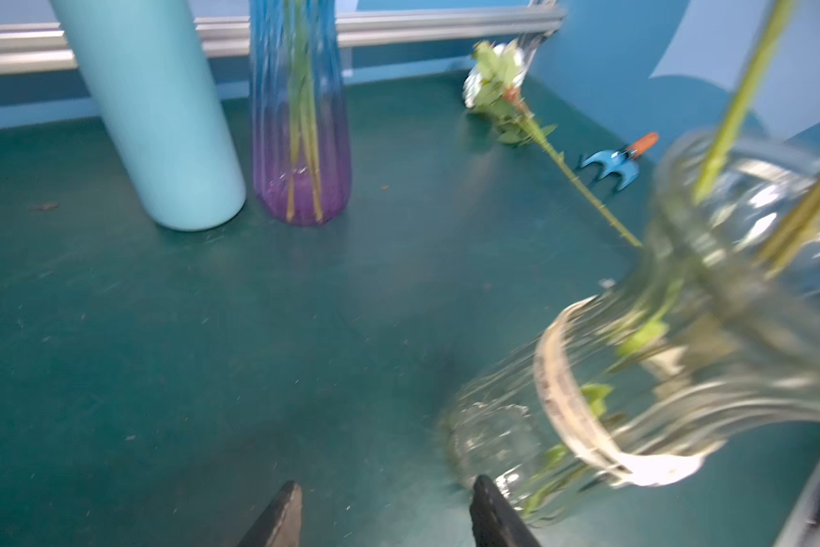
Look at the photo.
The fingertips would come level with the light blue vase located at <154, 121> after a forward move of 20.3 cm.
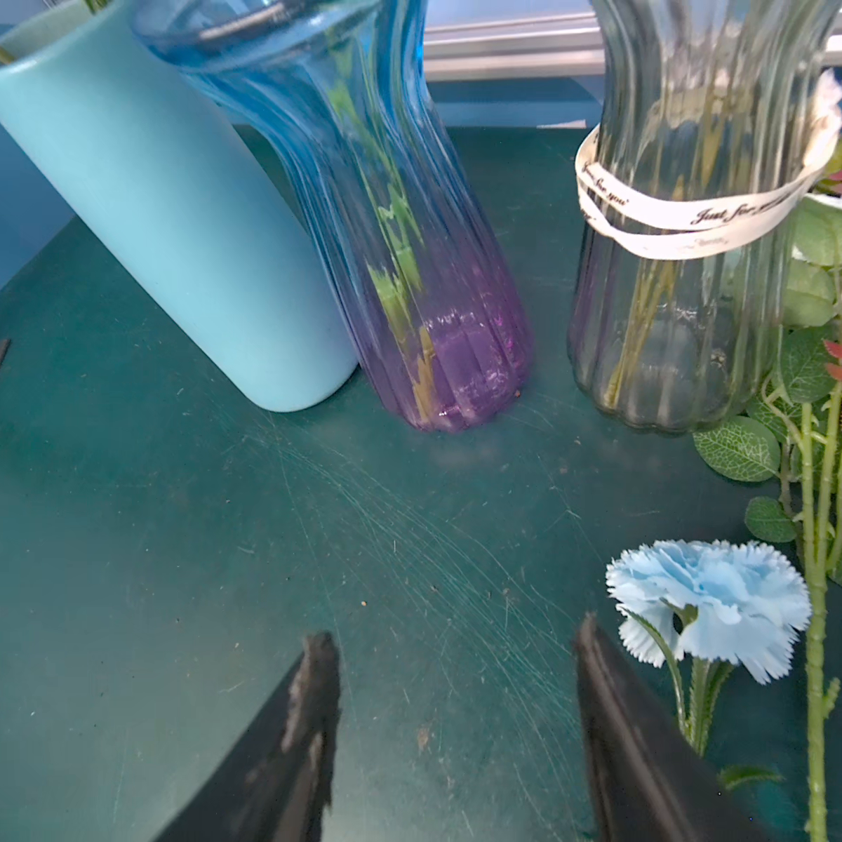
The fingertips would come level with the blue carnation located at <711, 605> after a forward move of 6.5 cm.
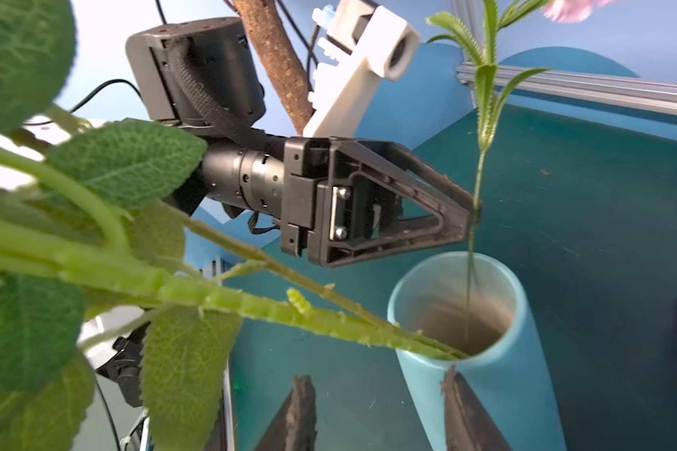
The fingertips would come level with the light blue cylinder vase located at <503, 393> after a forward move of 4.6 cm.
